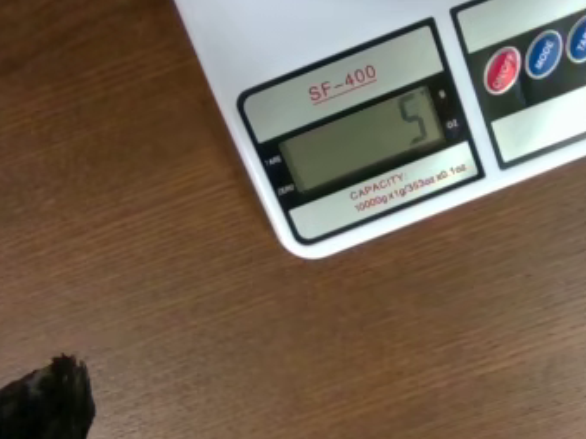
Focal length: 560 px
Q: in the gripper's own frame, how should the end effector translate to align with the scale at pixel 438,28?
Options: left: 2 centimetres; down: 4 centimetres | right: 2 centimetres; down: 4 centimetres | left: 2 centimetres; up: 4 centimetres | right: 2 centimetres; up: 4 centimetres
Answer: right: 2 centimetres; up: 4 centimetres
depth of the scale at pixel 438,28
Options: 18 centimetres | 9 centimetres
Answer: 18 centimetres
